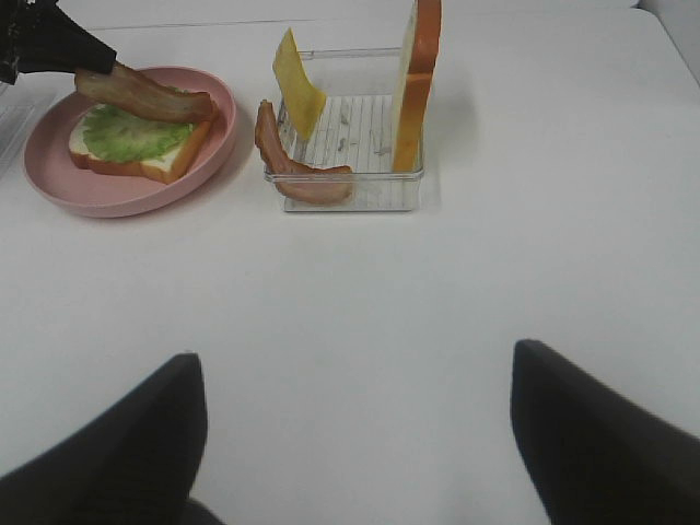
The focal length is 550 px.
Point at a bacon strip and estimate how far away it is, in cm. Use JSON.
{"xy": [125, 88], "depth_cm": 47.4}
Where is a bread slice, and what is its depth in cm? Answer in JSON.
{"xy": [421, 38], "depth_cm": 41.2}
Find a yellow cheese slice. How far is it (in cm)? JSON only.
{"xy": [304, 101], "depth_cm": 54.3}
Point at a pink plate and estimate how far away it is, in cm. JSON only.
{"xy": [83, 191], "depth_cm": 50.6}
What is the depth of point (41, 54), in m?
0.423
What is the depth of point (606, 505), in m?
0.081
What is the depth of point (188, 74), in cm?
58.4
